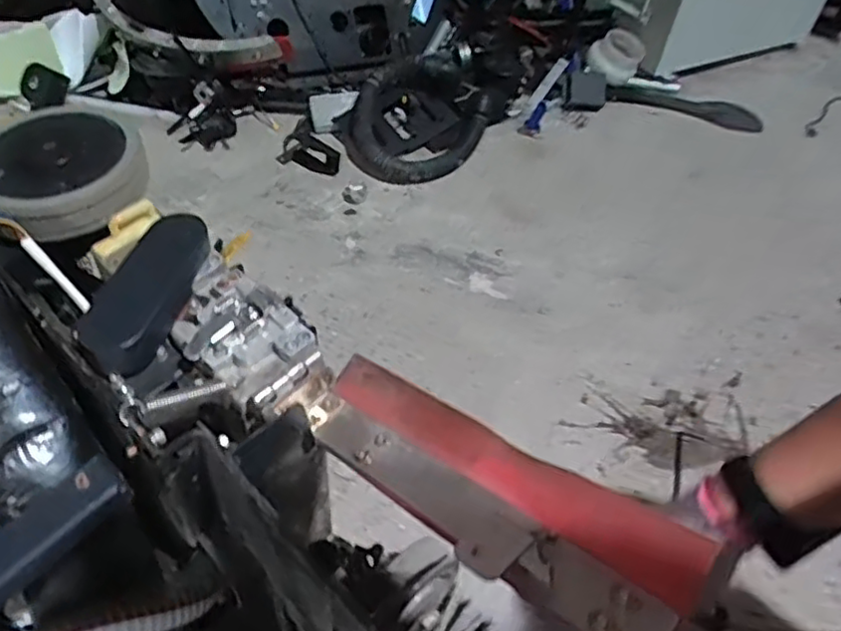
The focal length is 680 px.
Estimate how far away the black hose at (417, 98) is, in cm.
120.0
